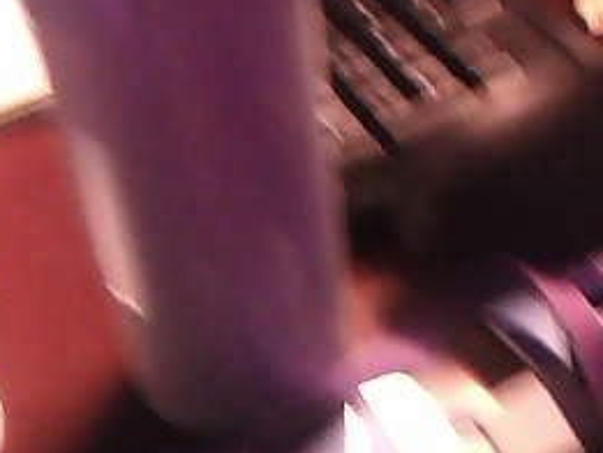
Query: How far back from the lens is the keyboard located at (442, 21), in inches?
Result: 16.0 in.
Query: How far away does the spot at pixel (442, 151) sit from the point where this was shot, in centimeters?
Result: 32.4 cm.
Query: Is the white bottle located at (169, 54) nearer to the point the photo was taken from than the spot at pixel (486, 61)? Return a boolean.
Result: True
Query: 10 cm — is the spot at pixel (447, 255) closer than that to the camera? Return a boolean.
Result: False
